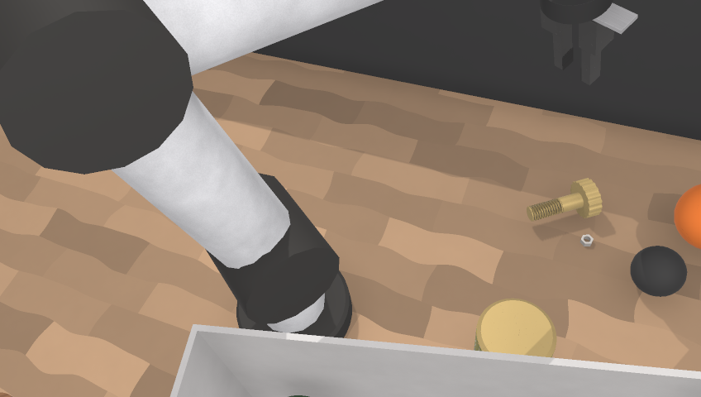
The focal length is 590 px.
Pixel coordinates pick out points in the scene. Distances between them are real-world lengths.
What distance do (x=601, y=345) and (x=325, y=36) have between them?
58.2 centimetres

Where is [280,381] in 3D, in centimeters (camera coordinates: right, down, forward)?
(-6.6, 17.4, 56.3)

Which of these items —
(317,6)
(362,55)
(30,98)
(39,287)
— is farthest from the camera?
(362,55)

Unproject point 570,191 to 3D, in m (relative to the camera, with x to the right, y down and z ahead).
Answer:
(0.281, -0.009, 0.757)

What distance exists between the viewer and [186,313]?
2.431ft

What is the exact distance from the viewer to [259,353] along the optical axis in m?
0.506

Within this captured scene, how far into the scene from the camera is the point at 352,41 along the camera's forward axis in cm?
90.4

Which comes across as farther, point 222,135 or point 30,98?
point 222,135

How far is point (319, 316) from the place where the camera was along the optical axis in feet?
2.225

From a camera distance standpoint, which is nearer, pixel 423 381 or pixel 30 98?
pixel 30 98

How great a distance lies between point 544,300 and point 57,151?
1.813 ft

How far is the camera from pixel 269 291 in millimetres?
544

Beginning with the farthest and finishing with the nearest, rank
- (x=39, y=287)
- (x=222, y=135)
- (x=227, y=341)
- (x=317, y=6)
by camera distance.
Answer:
(x=39, y=287) → (x=227, y=341) → (x=222, y=135) → (x=317, y=6)

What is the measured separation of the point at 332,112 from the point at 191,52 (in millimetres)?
565

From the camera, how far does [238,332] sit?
47.7 cm

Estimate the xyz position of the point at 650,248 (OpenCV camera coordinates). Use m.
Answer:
(0.334, 0.056, 0.660)

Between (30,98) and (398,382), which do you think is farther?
(398,382)

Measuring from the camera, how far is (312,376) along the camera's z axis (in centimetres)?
53.6

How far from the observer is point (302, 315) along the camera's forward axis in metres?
0.648

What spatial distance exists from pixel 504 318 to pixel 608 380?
0.456ft

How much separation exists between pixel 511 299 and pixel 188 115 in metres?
0.360

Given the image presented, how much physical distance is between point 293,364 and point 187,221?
0.158 m

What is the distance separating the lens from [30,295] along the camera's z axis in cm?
78.5
